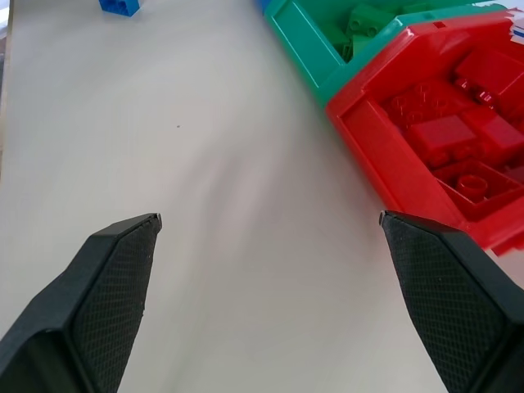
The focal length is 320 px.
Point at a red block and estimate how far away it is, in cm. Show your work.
Position in the image: (503, 139)
Opposite edges: (481, 107), (511, 159)
Span in the image = sqrt((511 - 481)**2 + (159 - 107)**2) = 60 px
Actual span ~ 3.7 cm
Depth = focal length * actual span / span in the image = 320 * 3.7 / 60 = 19.7 cm
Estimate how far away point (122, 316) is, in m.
0.072
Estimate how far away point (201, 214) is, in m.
0.201
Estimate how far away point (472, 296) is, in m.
0.062
